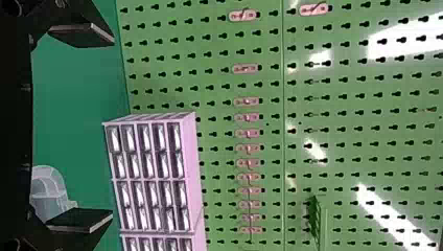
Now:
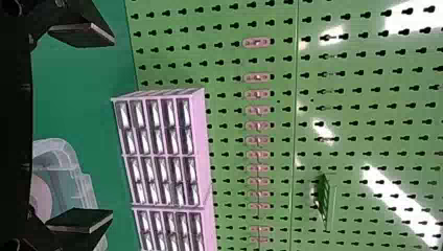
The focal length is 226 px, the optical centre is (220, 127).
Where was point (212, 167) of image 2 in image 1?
[203, 191]
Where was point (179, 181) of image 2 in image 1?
[169, 205]
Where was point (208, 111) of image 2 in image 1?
[199, 134]
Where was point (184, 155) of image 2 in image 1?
[175, 179]
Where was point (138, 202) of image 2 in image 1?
[127, 228]
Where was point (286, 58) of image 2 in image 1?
[274, 83]
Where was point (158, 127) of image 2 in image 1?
[148, 151]
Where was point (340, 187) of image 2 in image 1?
[331, 209]
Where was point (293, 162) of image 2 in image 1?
[283, 184]
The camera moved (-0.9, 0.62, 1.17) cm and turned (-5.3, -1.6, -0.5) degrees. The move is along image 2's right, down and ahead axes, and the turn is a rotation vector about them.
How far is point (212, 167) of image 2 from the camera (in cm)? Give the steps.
In image 1: (203, 191)
Lens distortion: small
Corrected for the turn = (203, 191) rotated by (5.3, 1.6, 0.5) degrees = (209, 169)
Disparity in x = 209 - 212 = -3 px, too small to triangulate
Estimated depth ≈ 79.3 cm
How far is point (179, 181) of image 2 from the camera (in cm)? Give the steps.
In image 1: (169, 205)
Lens distortion: small
Corrected for the turn = (169, 205) rotated by (5.3, 1.6, 0.5) degrees = (176, 181)
Disparity in x = 176 - 179 = -3 px, too small to triangulate
Estimated depth ≈ 62.5 cm
